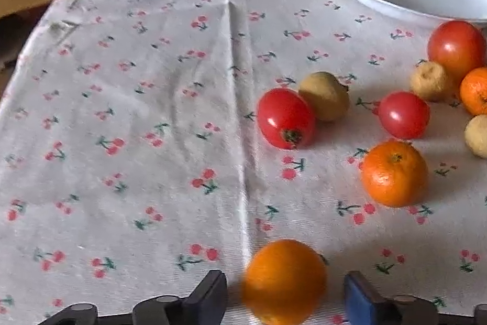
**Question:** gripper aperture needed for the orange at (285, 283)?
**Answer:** Roughly 3.2 cm.

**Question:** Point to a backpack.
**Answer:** I don't see a backpack.

